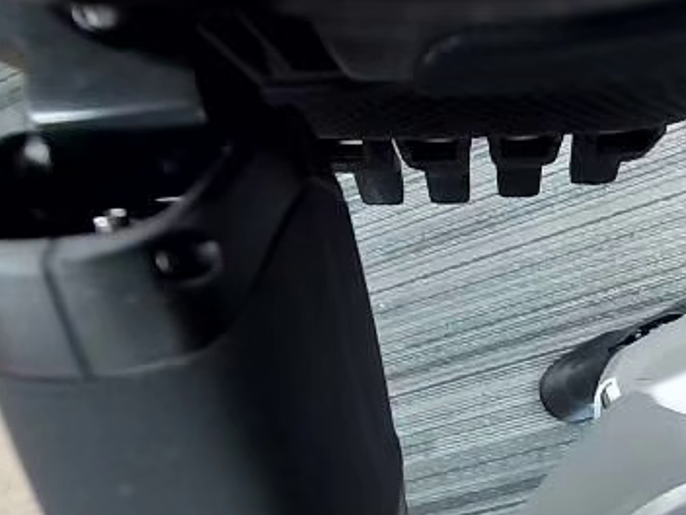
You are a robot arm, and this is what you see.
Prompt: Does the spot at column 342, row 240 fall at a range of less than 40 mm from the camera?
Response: Nope.

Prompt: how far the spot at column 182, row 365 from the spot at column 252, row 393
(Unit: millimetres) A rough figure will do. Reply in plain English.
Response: Best guess: 7 mm.

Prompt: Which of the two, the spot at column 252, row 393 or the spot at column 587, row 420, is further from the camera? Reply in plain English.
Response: The spot at column 587, row 420, it's more distant.

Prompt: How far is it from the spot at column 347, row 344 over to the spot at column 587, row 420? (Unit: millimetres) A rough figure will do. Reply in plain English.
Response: Estimated: 540 mm.

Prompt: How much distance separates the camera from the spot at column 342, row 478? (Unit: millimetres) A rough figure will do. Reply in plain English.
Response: 66 mm.

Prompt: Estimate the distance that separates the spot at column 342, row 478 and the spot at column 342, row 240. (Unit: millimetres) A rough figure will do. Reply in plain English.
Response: roughly 28 mm

